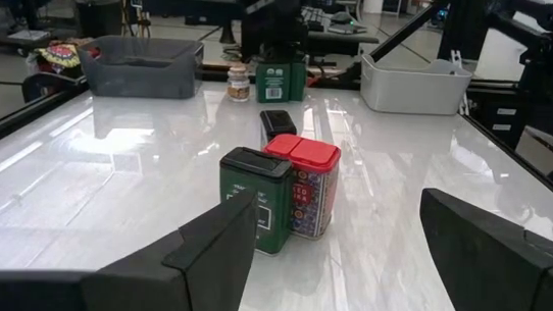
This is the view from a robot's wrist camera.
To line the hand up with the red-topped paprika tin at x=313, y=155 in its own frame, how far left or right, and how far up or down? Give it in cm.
0.8 cm left, 5.3 cm down.
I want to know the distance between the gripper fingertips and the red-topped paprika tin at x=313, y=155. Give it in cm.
18.1 cm.
